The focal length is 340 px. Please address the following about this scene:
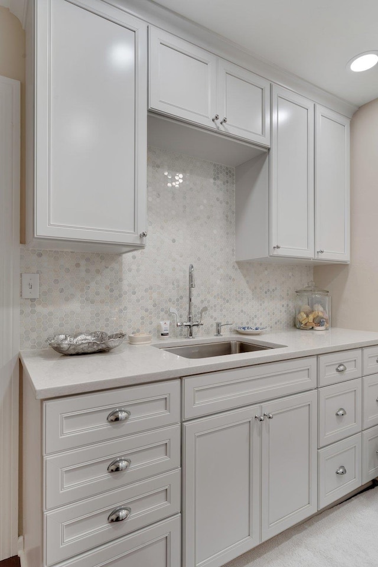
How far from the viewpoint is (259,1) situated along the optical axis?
1635 mm

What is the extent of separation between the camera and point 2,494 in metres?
1.58

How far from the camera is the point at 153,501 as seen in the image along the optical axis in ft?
4.07

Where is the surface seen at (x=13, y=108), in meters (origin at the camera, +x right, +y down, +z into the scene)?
(-0.84, -0.84, 1.62)

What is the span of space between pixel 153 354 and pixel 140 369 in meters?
0.29

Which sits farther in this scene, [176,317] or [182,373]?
[176,317]

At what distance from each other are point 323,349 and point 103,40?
183cm

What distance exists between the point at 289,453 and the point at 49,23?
7.19ft

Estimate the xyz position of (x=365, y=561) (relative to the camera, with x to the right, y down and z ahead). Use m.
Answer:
(0.83, 1.31, 1.59)

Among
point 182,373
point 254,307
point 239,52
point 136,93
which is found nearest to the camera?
point 182,373

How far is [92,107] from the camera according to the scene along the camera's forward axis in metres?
1.45

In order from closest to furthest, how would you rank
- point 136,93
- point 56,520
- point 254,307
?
point 56,520
point 136,93
point 254,307

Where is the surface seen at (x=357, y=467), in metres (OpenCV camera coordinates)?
(1.02, 1.12, 2.04)

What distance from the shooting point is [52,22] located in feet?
4.45

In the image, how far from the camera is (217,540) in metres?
1.42

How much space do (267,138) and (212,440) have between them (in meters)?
1.72

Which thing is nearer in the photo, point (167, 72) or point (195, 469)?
point (195, 469)

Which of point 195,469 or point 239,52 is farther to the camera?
point 239,52

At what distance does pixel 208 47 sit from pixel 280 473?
7.29ft

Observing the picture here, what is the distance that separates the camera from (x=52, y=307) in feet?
5.52

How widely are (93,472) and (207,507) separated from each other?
559mm

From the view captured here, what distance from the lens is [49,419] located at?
1.04 meters

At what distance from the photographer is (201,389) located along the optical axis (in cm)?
138
